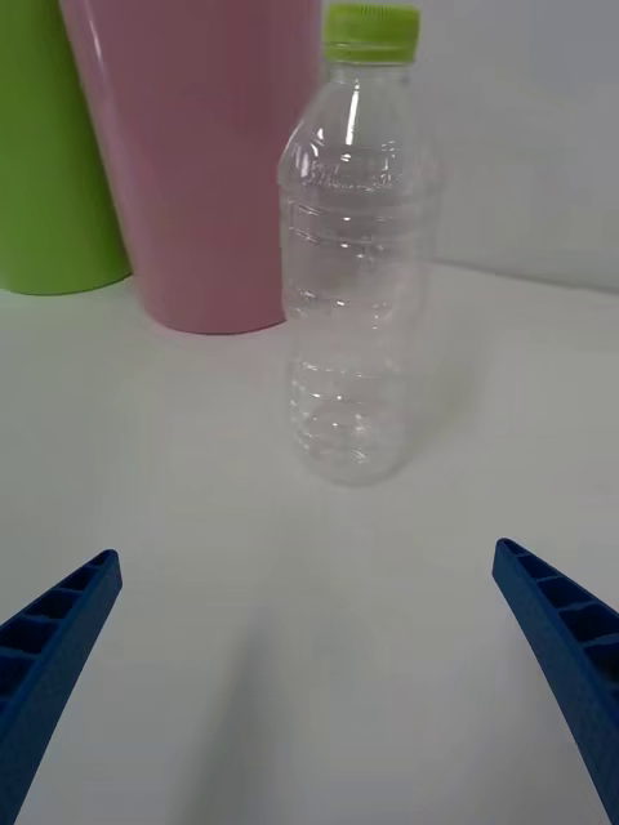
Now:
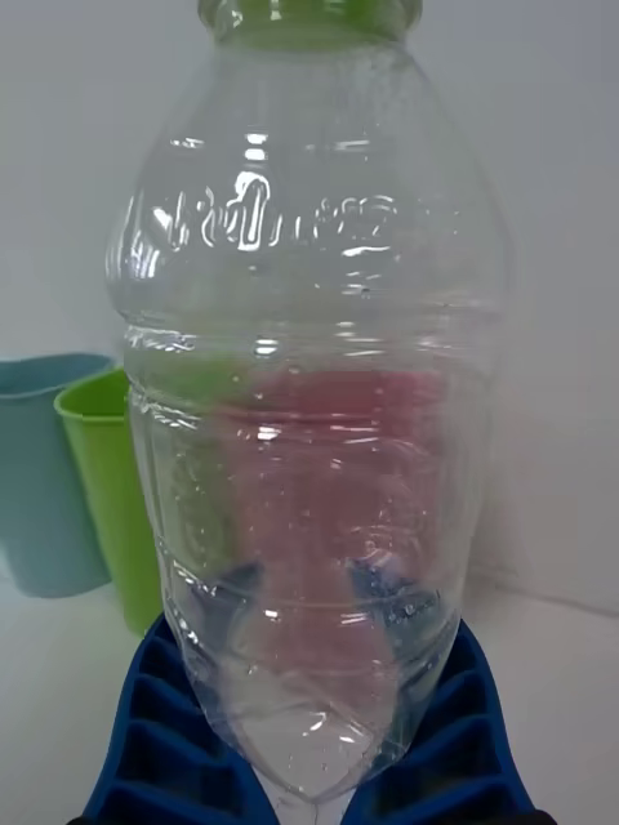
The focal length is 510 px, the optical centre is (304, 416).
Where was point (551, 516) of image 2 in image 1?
[433, 166]
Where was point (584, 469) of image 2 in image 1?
[469, 103]
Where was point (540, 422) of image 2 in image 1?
[430, 41]
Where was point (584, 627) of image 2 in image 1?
[452, 280]
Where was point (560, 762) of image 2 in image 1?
[407, 355]
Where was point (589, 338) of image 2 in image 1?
out of view
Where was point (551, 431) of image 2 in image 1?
[440, 53]
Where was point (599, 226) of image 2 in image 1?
out of view
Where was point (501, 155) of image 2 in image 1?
out of view
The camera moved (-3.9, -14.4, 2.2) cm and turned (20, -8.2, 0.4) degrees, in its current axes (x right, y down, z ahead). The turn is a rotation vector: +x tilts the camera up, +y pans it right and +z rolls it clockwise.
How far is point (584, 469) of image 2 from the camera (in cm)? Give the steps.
Same point in image 1: (469, 103)
Lens distortion: too large to triangulate
Depth by eye ≈ 40.6 cm
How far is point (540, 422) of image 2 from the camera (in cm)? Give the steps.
Same point in image 1: (430, 41)
Lens distortion: too large to triangulate
Depth by eye ≈ 40.8 cm
